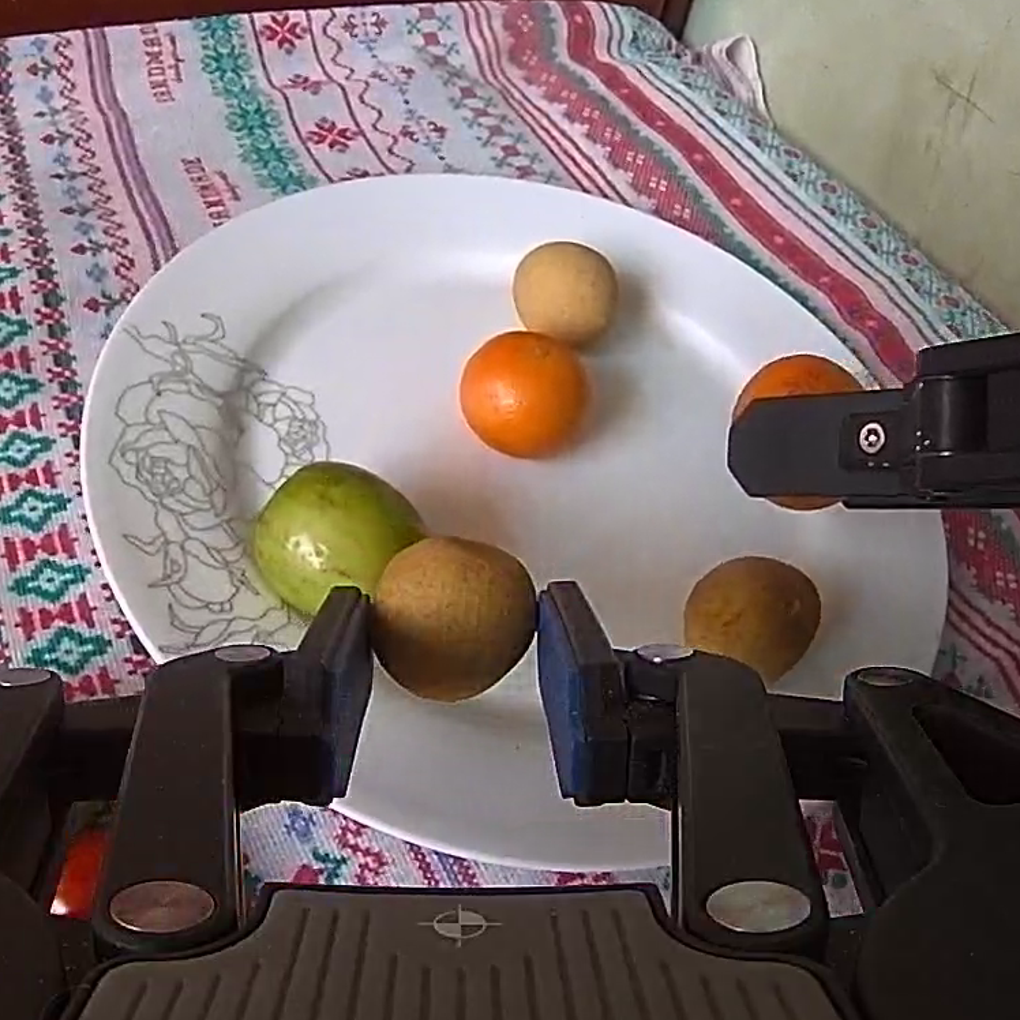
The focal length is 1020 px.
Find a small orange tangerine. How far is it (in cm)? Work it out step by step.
Location: (525, 386)
Opposite edges: (465, 365), (580, 422)
Apparent size = √((580 - 465)² + (422 - 365)²) = 128 px
Physical size ≈ 2.9 cm
Depth = focal length · physical size / apparent size = 1020 · 2.9 / 128 = 23.1 cm
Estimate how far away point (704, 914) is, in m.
0.060
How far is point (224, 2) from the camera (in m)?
0.354
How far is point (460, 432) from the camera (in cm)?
24.2
